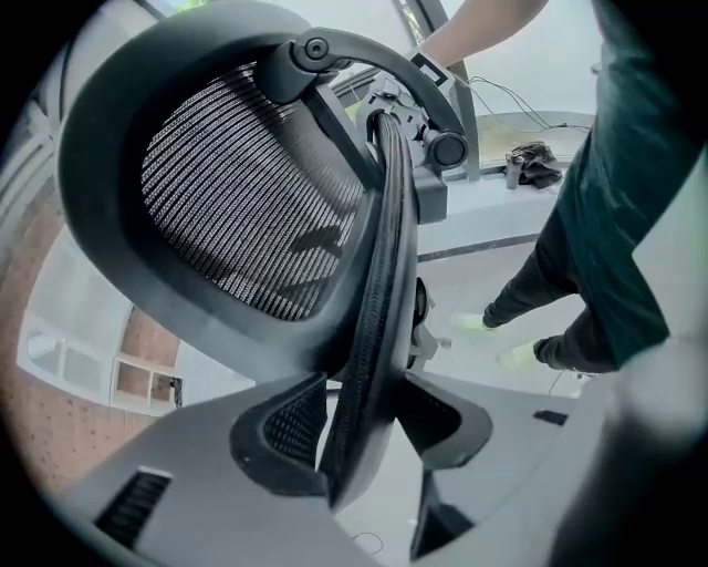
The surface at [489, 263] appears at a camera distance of 93.5cm.
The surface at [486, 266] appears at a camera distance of 94.2cm.
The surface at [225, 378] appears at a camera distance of 70.9cm.
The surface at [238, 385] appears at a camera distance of 75.5cm.
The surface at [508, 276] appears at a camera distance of 85.9cm.
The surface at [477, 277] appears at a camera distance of 95.8cm.
